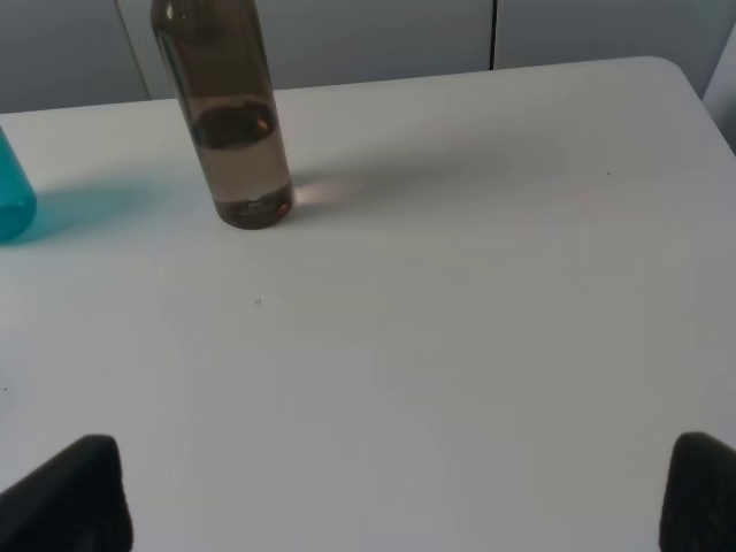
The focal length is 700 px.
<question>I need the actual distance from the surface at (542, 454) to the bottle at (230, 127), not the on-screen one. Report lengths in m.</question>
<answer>0.273</answer>
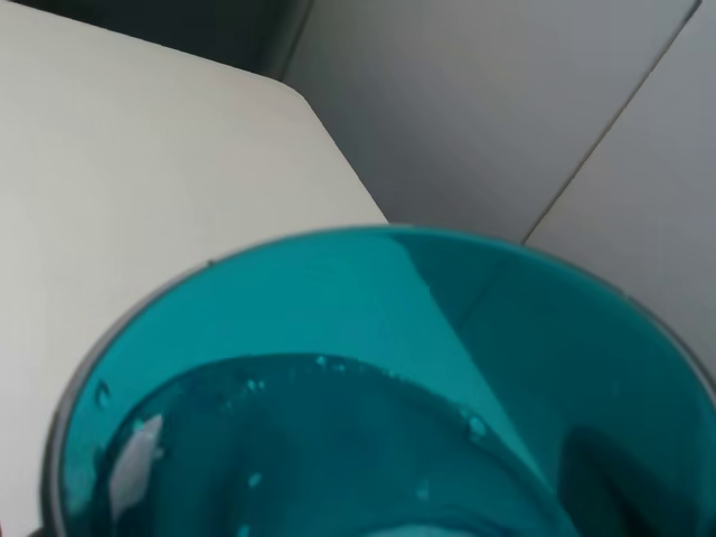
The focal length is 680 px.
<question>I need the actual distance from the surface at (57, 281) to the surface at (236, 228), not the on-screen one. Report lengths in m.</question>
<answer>0.119</answer>
